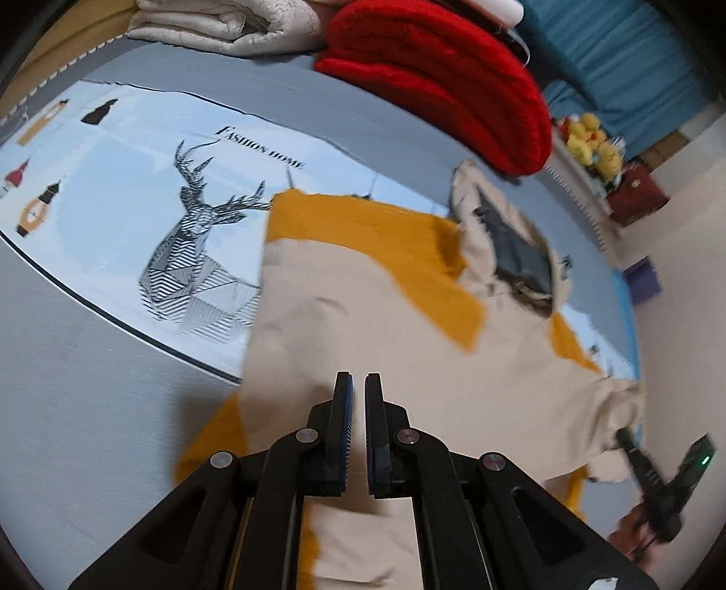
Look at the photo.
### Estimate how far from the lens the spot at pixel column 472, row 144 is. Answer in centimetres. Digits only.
51.9

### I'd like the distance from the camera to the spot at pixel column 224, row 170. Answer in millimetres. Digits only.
254

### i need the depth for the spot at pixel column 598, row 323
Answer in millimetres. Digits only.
572

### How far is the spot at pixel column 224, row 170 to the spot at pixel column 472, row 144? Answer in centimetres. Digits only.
52.9

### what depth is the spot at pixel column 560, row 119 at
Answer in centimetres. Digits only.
104.7

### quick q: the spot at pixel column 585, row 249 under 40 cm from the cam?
No.

